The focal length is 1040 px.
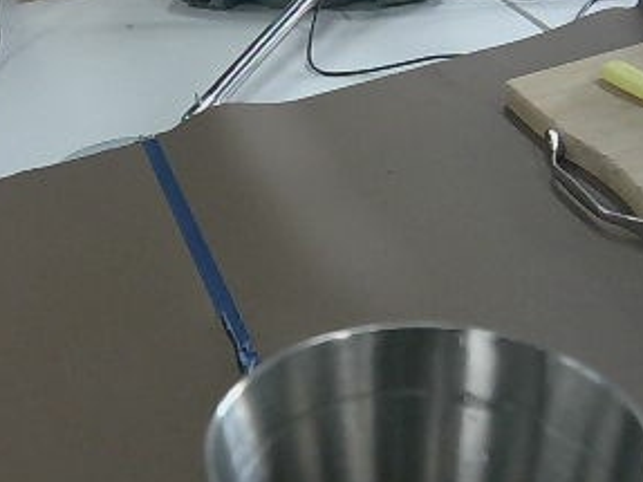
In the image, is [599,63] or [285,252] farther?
[599,63]

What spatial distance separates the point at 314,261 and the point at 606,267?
5.74 inches

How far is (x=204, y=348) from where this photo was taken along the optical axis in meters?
0.49

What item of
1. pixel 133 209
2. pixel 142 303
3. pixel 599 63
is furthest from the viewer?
pixel 599 63

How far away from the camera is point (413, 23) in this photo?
102.4 centimetres

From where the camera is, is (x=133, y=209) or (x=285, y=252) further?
(x=133, y=209)

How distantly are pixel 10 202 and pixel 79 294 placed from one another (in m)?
0.12

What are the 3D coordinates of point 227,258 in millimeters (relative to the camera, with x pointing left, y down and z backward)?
(49, 9, -549)

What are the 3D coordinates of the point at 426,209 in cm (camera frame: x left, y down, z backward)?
(-5.7, -1.7, -56.6)

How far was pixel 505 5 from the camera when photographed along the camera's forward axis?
1.03 m

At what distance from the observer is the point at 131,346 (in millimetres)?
501

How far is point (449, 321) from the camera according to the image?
48.7 centimetres

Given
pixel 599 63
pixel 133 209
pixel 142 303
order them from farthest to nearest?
pixel 599 63
pixel 133 209
pixel 142 303

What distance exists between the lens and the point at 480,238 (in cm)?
53.7

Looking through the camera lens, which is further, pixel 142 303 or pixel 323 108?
pixel 323 108

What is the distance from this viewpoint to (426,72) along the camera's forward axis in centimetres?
69.8

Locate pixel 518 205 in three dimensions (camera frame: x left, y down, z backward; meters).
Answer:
(-0.106, -0.019, -0.557)

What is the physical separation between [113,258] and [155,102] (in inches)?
16.20

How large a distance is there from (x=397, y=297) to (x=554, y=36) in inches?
11.52

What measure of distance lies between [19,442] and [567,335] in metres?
0.25

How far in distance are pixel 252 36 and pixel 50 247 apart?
0.52 metres

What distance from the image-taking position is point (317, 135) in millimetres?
645

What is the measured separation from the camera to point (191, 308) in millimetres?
519
